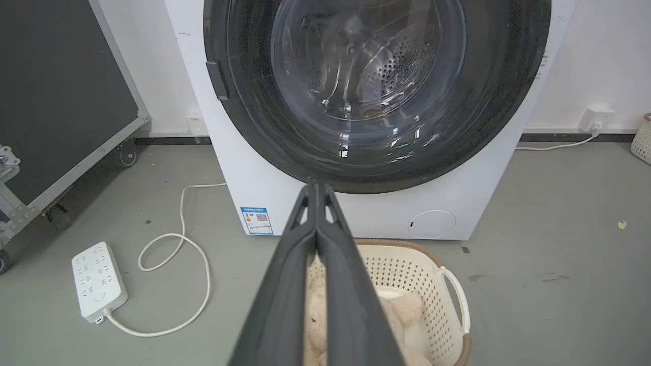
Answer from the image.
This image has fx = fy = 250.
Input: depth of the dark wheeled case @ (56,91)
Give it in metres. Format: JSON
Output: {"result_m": 0.757}
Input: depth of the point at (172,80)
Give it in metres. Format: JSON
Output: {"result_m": 1.027}
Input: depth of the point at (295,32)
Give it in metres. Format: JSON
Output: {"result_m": 0.407}
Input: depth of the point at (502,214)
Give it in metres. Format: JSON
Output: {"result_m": 0.755}
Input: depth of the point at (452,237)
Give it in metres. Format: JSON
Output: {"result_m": 0.651}
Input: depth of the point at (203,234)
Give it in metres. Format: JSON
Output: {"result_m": 0.765}
